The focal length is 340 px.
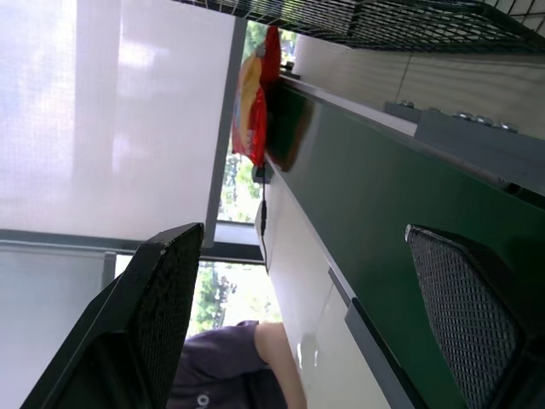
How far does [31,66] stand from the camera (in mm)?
772

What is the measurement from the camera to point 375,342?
0.506 feet

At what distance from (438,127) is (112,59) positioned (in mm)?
845

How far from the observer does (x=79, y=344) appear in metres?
0.06

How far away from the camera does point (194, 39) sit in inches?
30.55

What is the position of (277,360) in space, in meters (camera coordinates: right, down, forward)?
(0.013, 0.363, 0.788)

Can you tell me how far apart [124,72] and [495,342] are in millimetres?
896

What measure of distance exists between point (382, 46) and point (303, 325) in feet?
1.10

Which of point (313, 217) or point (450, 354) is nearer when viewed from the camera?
point (450, 354)

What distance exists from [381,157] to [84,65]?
842mm

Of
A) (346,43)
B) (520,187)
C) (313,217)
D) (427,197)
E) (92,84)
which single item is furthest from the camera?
(92,84)

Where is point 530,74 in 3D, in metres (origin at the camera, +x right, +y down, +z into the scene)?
(0.135, -0.069, 0.173)

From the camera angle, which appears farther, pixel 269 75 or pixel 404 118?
pixel 269 75

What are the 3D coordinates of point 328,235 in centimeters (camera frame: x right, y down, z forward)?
(3.7, 1.9, 22.3)

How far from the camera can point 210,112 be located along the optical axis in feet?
2.77

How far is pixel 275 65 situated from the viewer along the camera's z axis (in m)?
0.40

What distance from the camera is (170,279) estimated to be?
7.7 centimetres

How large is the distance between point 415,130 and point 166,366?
0.13m

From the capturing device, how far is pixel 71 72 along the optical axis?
0.78 meters

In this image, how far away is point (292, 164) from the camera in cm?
32.2

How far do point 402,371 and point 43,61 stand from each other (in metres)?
0.95

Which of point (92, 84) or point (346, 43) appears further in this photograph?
point (92, 84)

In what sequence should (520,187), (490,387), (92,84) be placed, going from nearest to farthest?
(490,387)
(520,187)
(92,84)
